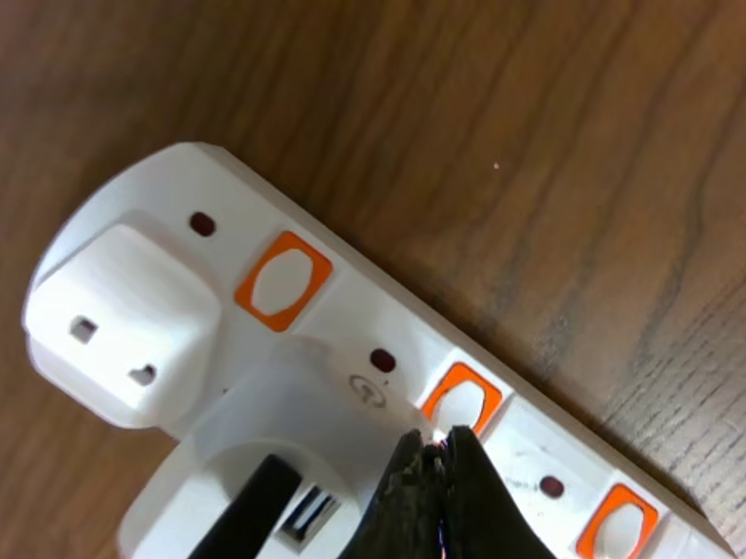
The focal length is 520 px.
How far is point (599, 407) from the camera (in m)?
0.152
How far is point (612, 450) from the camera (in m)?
0.148
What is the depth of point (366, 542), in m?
0.061
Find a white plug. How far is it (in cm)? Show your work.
Pixel: (124, 310)
Endpoints: (52, 273), (201, 382)
Span in pixels = sqrt((201 - 52)^2 + (382 - 273)^2) = 185 px
Actual span: about 4.4 cm
Distance = focal length * actual span / span in pixels = 520 * 4.4 / 185 = 12.4 cm
